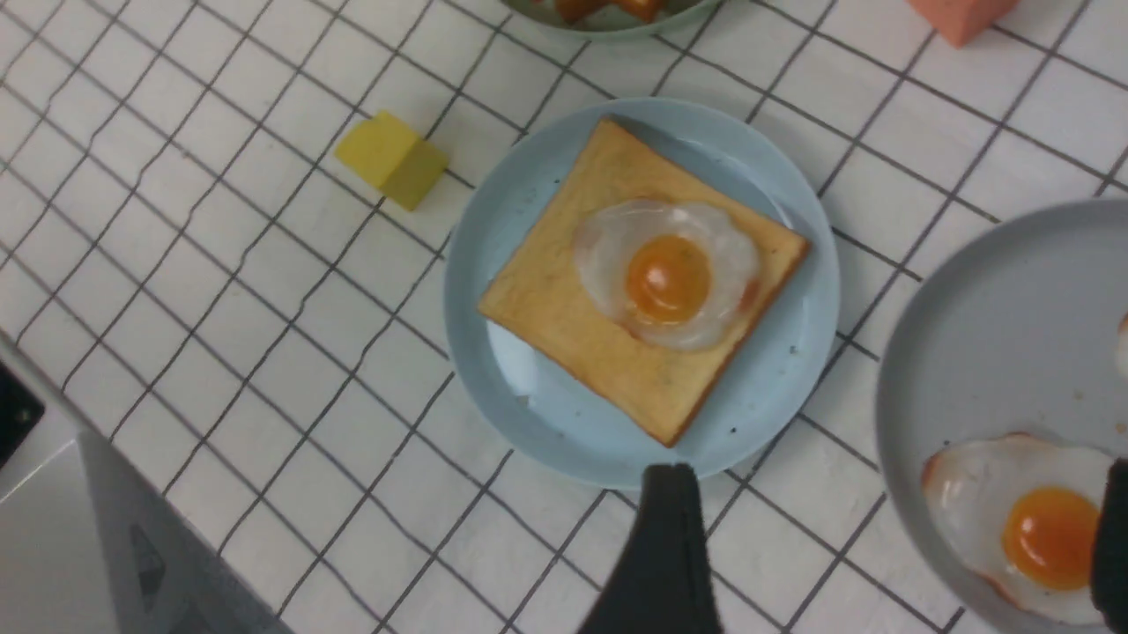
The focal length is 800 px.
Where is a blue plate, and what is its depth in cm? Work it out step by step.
Pixel: (546, 412)
Edge pixels: (445, 324), (836, 258)
Size in the image = √((836 − 445)² + (324 − 258)²) = 397 px
Real size ≈ 18.4 cm
Distance = focal length × real size / size in the image = 800 × 18.4 / 397 = 37.1 cm
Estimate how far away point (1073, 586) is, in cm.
30.7
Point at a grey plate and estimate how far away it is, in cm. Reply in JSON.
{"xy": [1000, 362], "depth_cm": 33.5}
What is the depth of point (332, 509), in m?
0.405
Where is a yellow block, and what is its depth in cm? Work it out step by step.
Pixel: (385, 152)
Edge pixels: (354, 128), (431, 188)
Size in the image = √((431 − 354)² + (188 − 128)²) = 98 px
Real size ≈ 4.8 cm
Distance = focal length × real size / size in the image = 800 × 4.8 / 98 = 39.2 cm
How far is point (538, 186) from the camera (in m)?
0.410
